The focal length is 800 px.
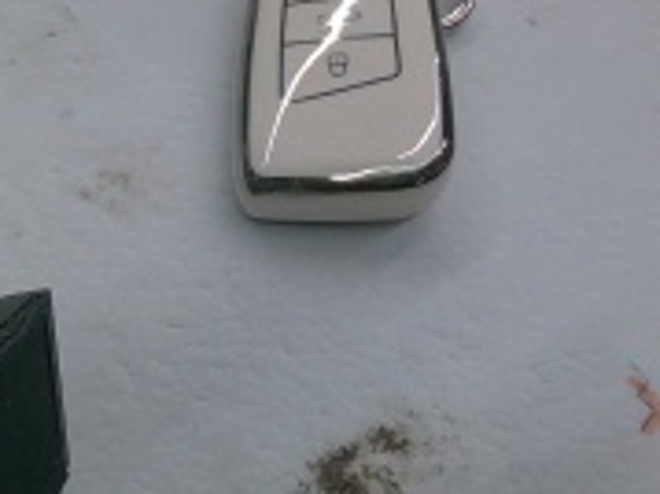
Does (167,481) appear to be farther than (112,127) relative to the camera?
No

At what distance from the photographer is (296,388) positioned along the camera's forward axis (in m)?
0.141

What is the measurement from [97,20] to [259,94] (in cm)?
4.8

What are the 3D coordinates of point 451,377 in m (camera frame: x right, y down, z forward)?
(0.022, 0.024, 0.146)

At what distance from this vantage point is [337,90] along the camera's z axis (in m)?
0.152

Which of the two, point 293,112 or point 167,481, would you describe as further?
point 293,112

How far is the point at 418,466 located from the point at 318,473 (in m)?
0.017

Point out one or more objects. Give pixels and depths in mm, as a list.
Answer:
- white key fob [341, 79]: 154 mm

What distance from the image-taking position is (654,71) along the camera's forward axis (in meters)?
0.191

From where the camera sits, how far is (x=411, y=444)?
138 millimetres

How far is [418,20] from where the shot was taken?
0.160m

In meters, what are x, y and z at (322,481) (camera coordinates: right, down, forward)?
(-0.001, 0.040, 0.133)

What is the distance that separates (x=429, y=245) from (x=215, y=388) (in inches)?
2.01

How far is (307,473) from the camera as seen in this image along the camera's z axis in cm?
13.3

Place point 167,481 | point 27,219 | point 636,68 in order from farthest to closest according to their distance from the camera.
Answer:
point 636,68 → point 27,219 → point 167,481

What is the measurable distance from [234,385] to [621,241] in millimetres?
85

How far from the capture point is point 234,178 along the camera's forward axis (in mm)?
161

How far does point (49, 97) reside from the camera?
16.4 cm
